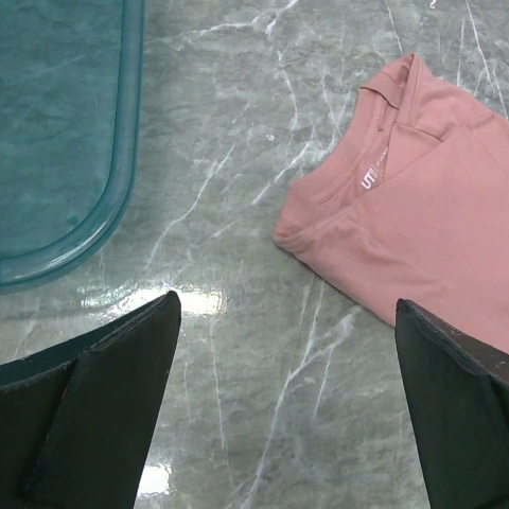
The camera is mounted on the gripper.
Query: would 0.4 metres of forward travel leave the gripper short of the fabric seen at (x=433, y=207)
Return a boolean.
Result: False
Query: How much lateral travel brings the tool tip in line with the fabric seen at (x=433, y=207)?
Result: Right by 0.124 metres.
